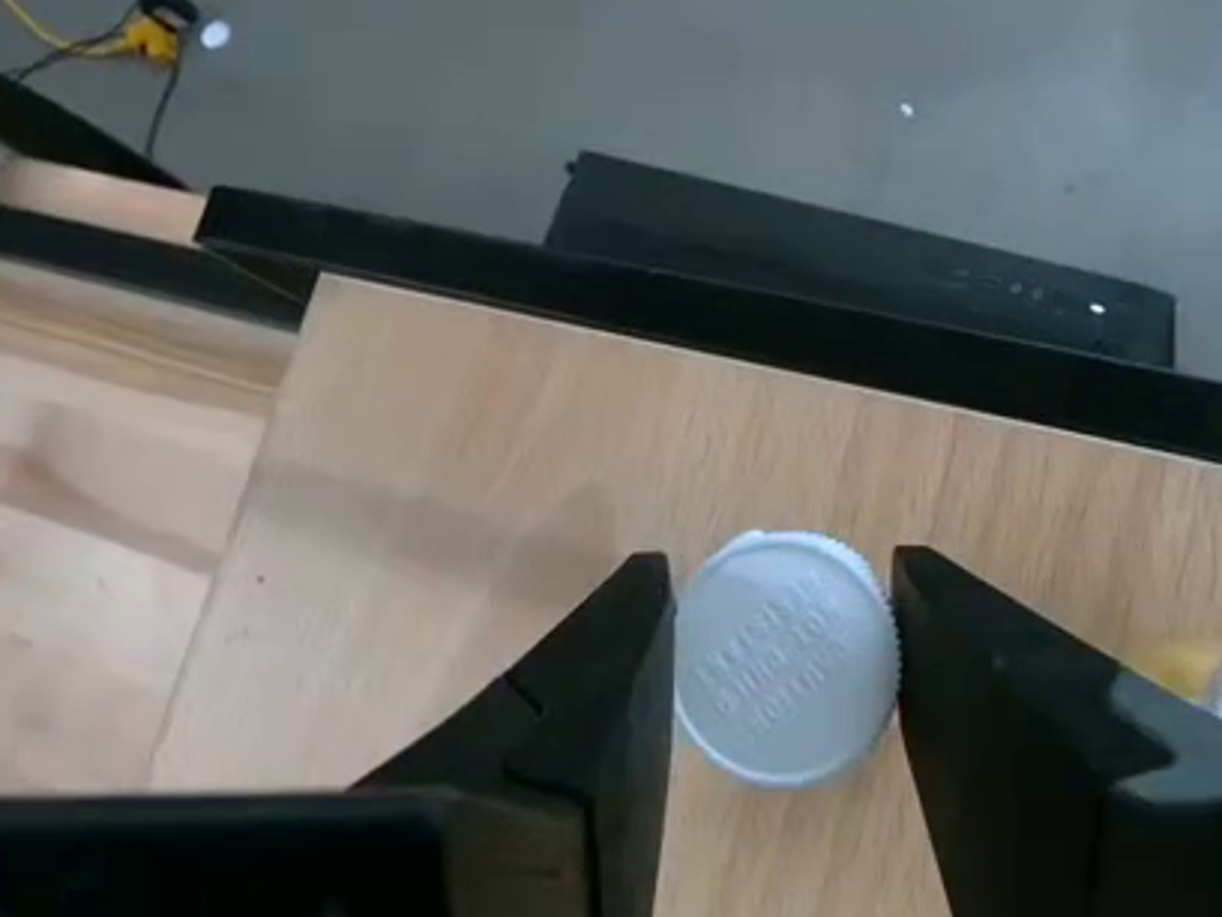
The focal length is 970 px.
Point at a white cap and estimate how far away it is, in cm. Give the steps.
Position in the image: (783, 618)
Opposite edges: (786, 534), (786, 786)
Size in the image = 786 − 534 = 252 px
Physical size ≈ 2.5 cm
Depth = focal length × physical size ÷ size in the image = 970 × 2.5 ÷ 252 = 9.6 cm
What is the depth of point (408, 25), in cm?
142.0
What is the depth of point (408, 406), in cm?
18.9
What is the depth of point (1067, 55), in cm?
118.5
